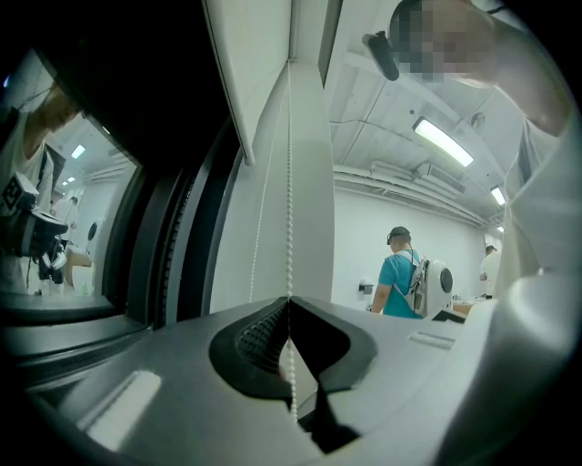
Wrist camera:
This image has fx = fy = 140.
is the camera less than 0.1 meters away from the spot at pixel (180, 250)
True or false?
false
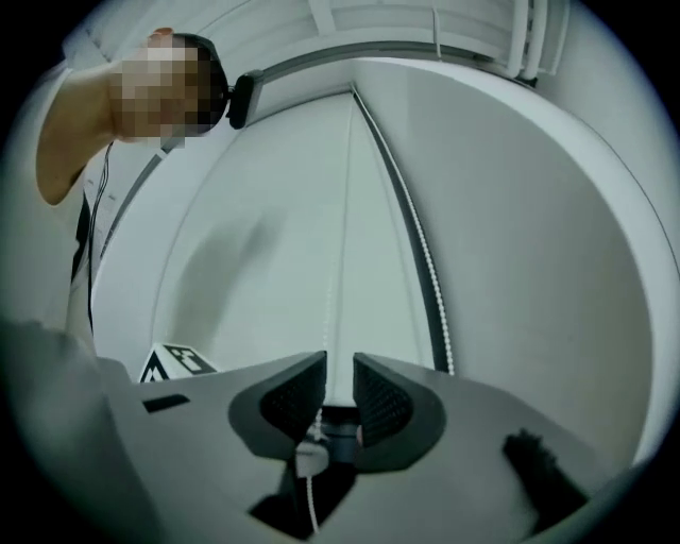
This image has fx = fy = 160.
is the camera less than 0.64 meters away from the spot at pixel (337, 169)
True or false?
true
